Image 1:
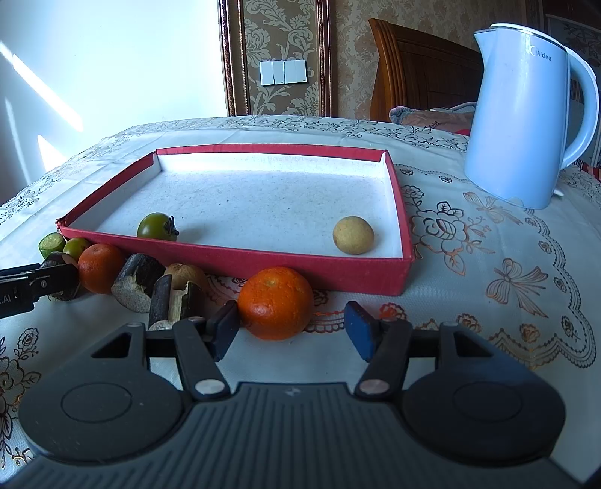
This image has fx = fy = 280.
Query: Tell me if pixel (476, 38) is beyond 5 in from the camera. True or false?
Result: True
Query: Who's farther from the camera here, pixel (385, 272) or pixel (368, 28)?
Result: Pixel (368, 28)
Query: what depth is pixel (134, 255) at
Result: Approx. 6.8 in
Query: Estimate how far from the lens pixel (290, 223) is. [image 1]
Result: Approx. 9.7 in
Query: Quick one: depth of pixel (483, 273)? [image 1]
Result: Approx. 7.2 in
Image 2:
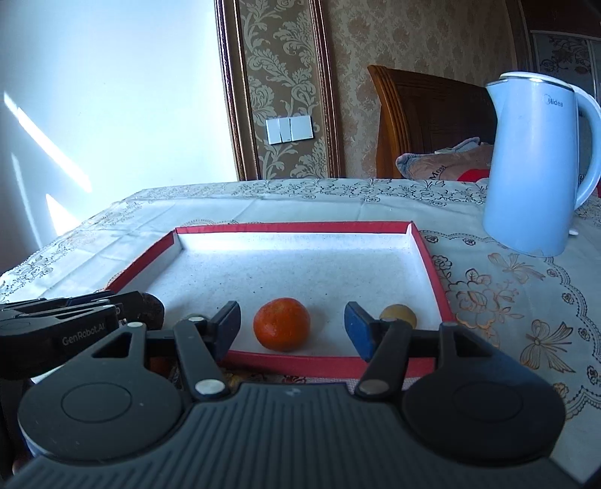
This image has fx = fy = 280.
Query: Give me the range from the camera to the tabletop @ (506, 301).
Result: Approx. 8.2 in
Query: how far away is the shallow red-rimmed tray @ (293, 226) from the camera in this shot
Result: Approx. 13.5 in
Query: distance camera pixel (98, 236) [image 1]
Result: Approx. 7.8 in
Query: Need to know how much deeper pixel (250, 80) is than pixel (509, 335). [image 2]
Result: Approx. 26.4 in
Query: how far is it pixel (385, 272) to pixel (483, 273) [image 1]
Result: Approx. 3.9 in
